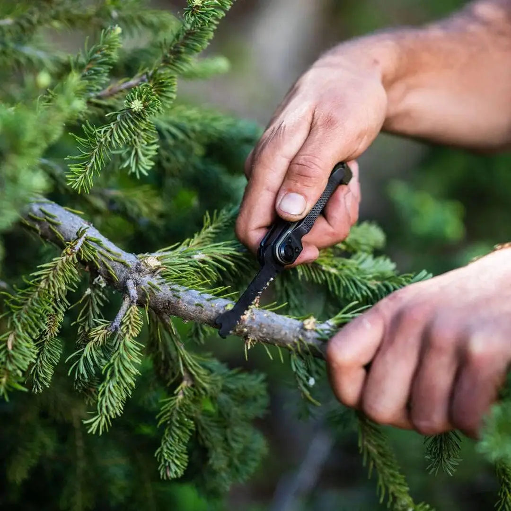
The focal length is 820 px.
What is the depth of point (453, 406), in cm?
49.2
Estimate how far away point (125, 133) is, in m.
0.554
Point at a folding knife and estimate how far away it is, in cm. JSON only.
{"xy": [281, 251], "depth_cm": 57.8}
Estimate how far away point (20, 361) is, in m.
0.498
